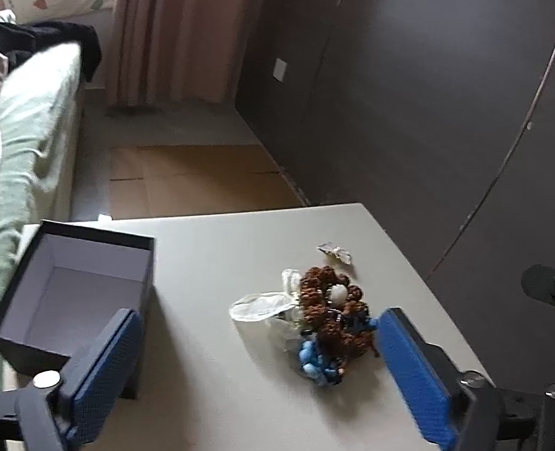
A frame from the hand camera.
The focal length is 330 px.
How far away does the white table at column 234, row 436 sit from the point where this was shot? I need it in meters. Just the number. 0.195
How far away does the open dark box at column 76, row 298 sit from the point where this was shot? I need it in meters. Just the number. 0.235
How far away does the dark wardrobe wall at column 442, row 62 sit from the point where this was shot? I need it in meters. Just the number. 0.630
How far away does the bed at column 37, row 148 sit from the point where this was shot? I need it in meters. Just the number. 0.412
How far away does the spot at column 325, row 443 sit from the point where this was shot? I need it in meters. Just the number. 0.205
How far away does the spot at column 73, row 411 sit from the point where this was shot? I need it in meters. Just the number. 0.055
